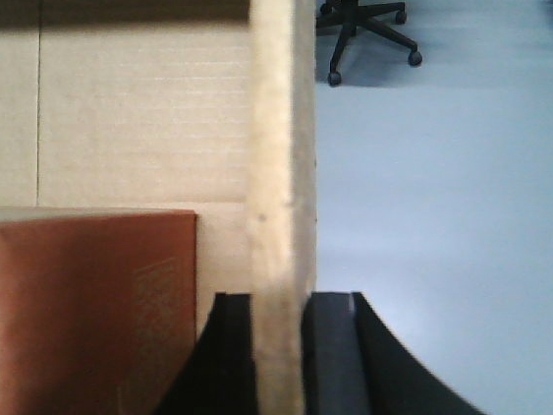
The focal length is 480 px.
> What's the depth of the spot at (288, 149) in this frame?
Maybe 9.2 cm.
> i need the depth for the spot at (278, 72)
Estimated at 9.4 cm.
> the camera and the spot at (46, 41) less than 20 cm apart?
No
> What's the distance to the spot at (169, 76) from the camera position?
It's 27.1 cm away.
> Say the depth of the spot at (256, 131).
Close to 9.4 cm.
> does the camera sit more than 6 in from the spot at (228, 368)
No
